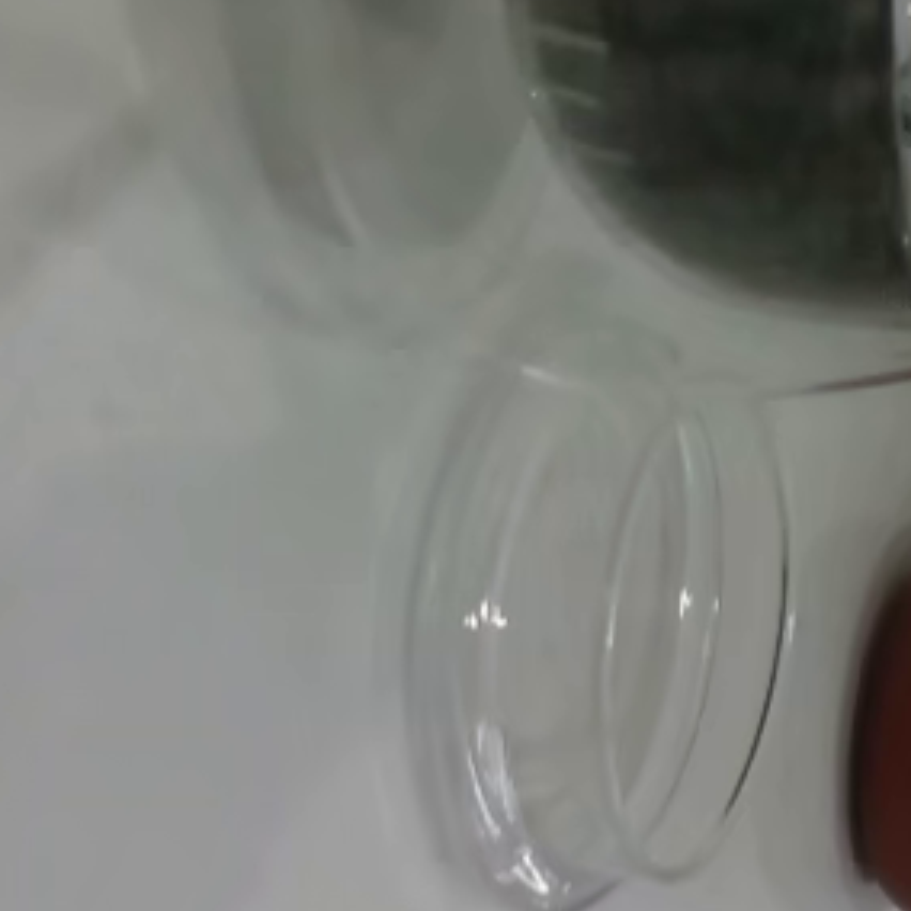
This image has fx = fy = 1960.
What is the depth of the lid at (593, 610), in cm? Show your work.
Actual span: about 9.2 cm
Opposite edges: (593, 335), (593, 896)
Span in pixels = 896 - 335 = 561 px
Depth = focal length * actual span / span in pixels = 1960 * 9.2 / 561 = 32.1 cm
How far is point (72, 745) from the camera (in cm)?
20.0
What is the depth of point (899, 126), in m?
0.186
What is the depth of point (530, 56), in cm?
21.4
